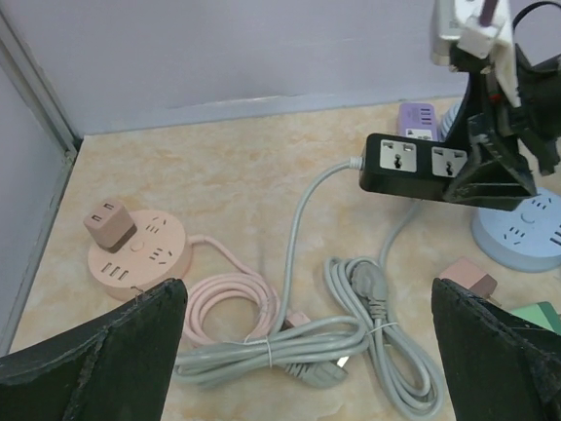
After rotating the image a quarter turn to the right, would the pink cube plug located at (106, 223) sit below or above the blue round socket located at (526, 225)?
Above
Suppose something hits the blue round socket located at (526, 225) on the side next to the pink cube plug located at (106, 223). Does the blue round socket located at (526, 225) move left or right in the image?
Right
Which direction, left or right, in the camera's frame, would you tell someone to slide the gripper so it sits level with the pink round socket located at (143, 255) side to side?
Left
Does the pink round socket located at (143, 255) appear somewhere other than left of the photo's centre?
No
